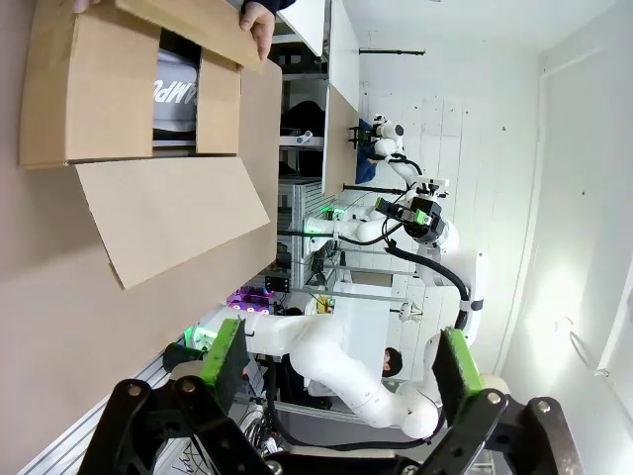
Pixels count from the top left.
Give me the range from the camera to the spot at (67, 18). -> 23.3 centimetres
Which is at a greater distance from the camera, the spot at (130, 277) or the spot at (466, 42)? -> the spot at (466, 42)
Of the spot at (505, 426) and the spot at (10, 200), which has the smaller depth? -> the spot at (505, 426)
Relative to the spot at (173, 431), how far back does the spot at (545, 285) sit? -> 249.5 centimetres
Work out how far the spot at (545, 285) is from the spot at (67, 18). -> 324.7 centimetres
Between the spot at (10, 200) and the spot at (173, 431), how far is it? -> 35.4 centimetres
